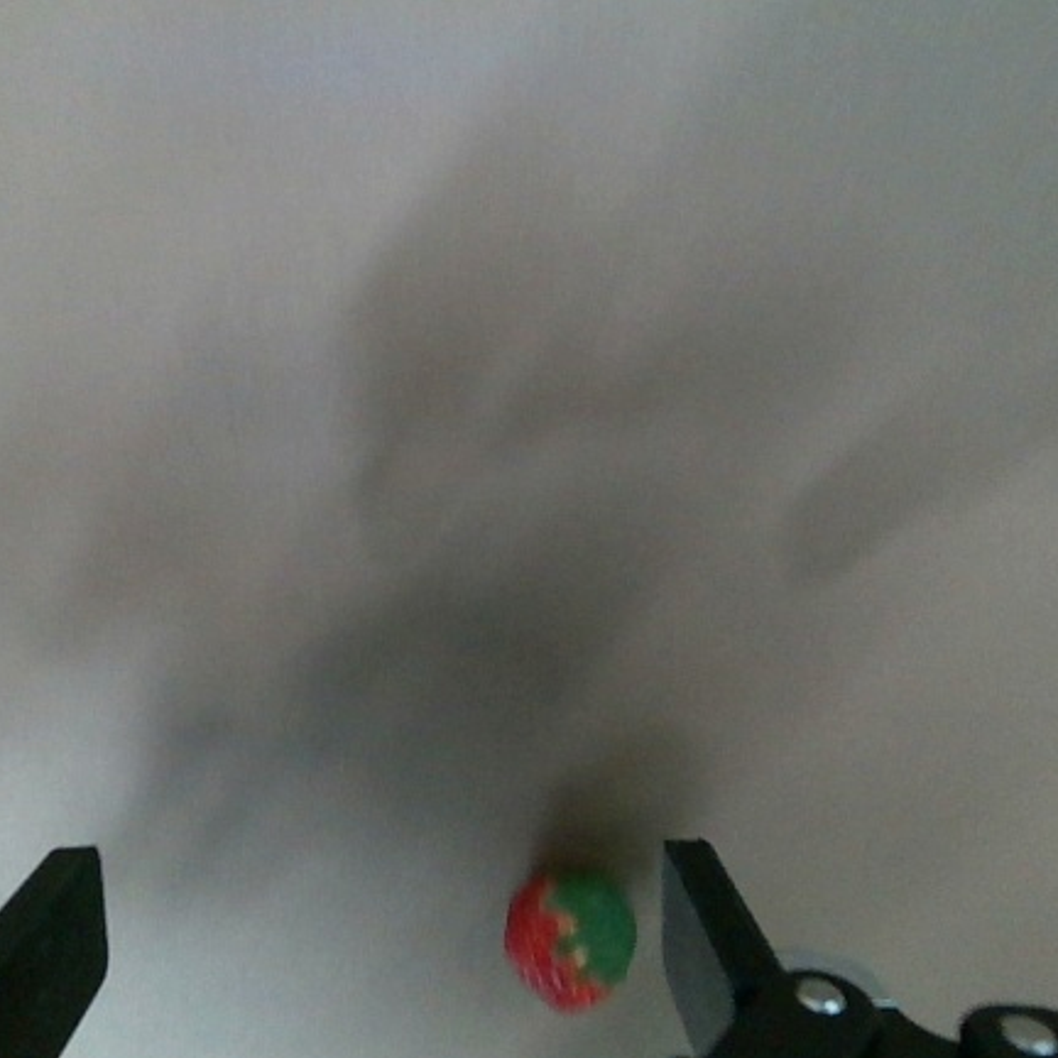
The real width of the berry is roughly 3.0 cm.
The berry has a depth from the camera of 21.2 cm.
